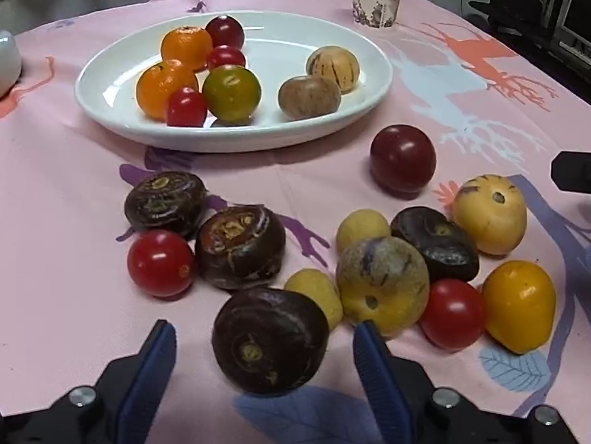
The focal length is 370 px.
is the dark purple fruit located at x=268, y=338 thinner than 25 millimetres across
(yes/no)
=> no
